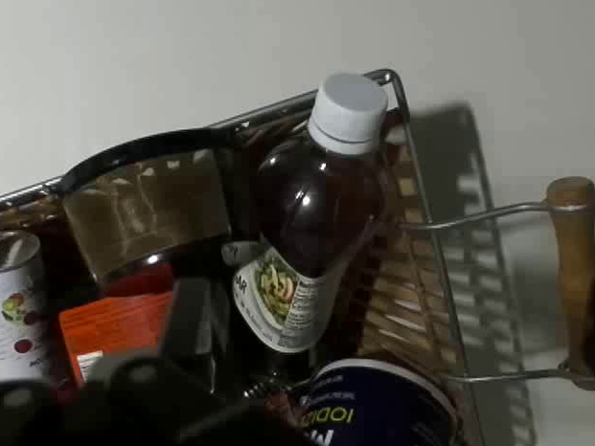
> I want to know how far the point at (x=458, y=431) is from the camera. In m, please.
approx. 0.396 m
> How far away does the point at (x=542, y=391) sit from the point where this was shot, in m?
approx. 0.523 m
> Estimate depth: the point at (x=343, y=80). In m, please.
approx. 0.301 m
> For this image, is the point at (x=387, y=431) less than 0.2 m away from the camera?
no
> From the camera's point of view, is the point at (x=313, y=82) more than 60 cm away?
no
